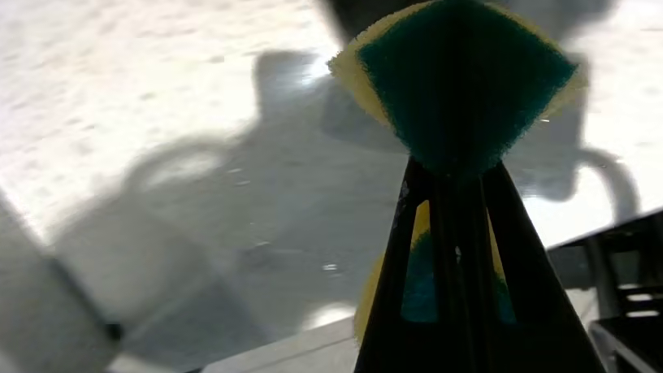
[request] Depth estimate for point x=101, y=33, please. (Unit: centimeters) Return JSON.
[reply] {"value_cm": 20.0}
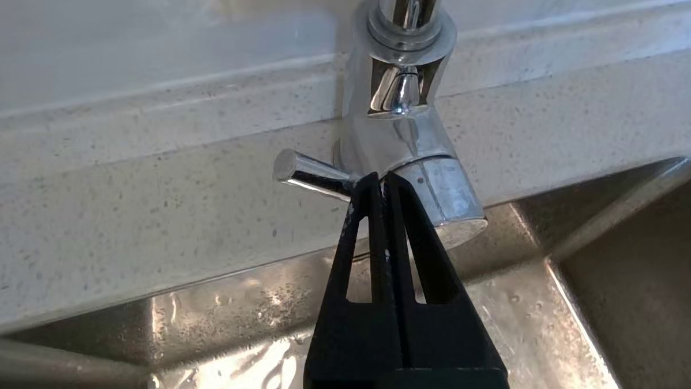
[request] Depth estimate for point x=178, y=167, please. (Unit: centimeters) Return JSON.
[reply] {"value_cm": 27.8}
